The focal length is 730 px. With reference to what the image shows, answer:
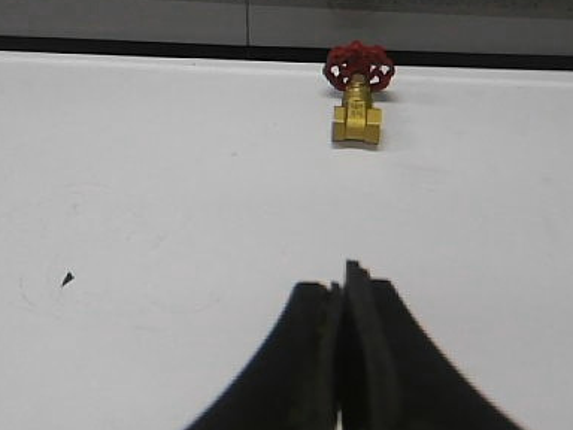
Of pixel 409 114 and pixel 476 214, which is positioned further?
pixel 409 114

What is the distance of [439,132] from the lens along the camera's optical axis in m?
0.52

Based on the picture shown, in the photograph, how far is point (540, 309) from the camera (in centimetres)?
40.6

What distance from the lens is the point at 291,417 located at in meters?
0.08

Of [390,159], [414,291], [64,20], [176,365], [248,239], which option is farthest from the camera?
[64,20]

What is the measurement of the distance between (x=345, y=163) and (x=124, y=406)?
21.5 cm

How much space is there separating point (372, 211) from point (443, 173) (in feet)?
0.21

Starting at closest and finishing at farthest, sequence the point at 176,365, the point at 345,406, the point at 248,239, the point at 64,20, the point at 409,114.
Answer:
the point at 345,406 < the point at 176,365 < the point at 248,239 < the point at 409,114 < the point at 64,20

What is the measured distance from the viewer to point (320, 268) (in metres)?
0.43

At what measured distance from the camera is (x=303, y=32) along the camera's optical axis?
0.57m

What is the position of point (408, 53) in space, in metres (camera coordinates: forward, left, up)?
(0.584, -0.099, 0.132)

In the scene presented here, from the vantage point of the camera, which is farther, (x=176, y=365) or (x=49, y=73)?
(x=49, y=73)

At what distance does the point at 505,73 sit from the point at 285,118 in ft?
0.61

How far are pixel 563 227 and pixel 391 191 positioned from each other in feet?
0.36

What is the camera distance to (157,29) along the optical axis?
0.58 m

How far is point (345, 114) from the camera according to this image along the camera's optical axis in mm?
499

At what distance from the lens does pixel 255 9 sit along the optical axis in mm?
560

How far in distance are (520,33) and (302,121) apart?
0.632 ft

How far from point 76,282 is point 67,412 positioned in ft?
0.26

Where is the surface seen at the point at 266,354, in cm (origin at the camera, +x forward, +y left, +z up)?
(9.5, 0.2, -1.8)

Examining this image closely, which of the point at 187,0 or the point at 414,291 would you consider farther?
the point at 187,0

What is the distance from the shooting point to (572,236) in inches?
17.56

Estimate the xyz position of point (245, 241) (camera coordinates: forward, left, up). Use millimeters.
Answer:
(444, 24, -15)
